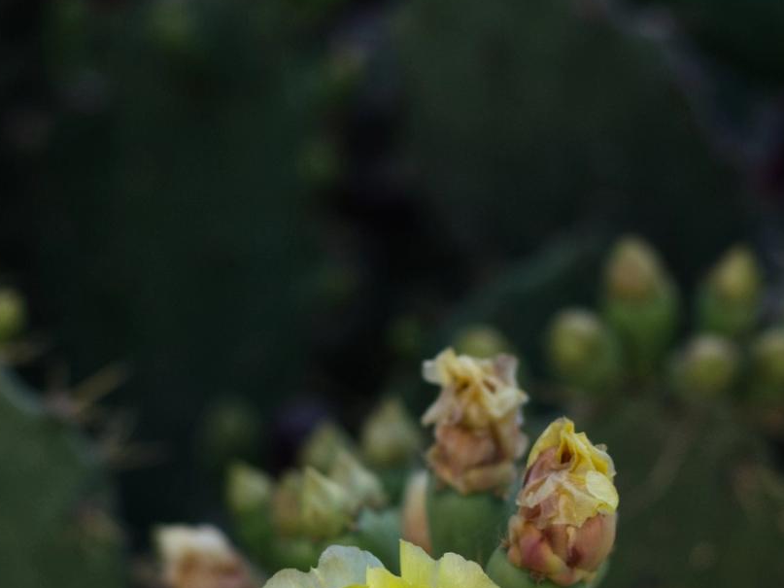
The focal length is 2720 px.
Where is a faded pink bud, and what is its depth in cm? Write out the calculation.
Location: (564, 508)
Endpoints: (558, 586), (571, 420)
Size in pixels = √((571 - 558)² + (586 - 420)²) = 167 px
Actual size ≈ 4.0 cm
Depth = focal length × actual size / size in pixels = 2720 × 4.0 / 167 = 65.1 cm
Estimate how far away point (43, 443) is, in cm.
98.2
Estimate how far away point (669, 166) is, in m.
1.211
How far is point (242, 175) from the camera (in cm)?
126.9
